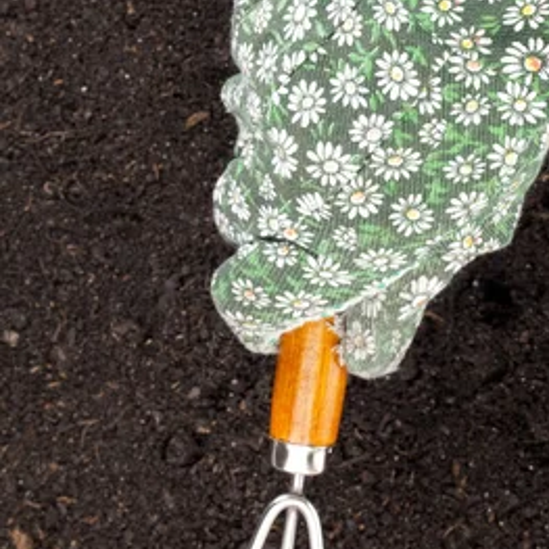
Measured in 3D, the distance from the spot at pixel (x=109, y=211) to the green floral glove at (x=416, y=80) is 24.8 cm.
The vector from the garden tool at (x=303, y=462) to the orange handle at (x=307, y=387) has a length of 2.8 cm.
The distance from the spot at pixel (x=234, y=489) to the spot at pixel (x=349, y=153) is 24.3 cm.
The depth at the orange handle at (x=307, y=387) is 65.7 cm.
